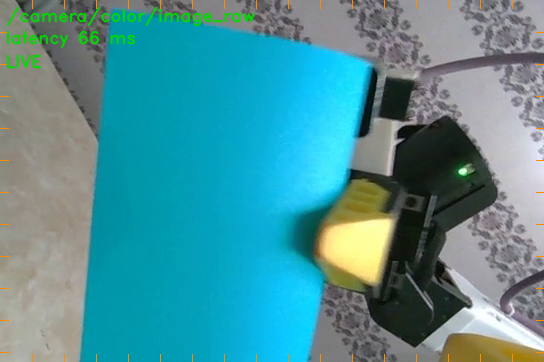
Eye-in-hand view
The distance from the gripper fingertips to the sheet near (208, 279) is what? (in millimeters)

84 mm

